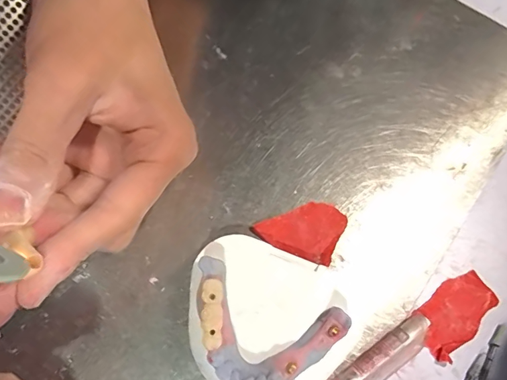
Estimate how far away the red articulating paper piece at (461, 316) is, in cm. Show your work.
Edge pixels: (485, 284), (425, 346)
Actual size ≈ 4.2 cm
Size in the image = √((485 - 425)² + (346 - 284)²) = 86 px
Focal length ≈ 410 px
Depth = focal length · actual size / size in the image = 410 · 4.2 / 86 = 20.0 cm
